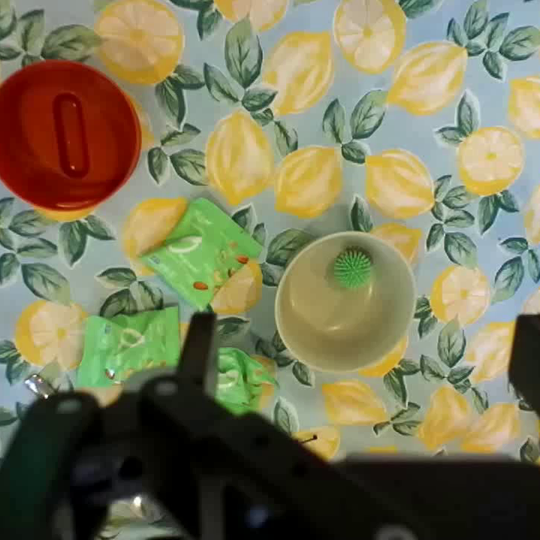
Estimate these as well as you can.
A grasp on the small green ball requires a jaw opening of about 0.04 m.
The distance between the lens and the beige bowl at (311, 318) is 0.60 m.
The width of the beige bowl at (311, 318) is 0.14 m.
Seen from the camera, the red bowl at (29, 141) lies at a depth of 0.49 m.
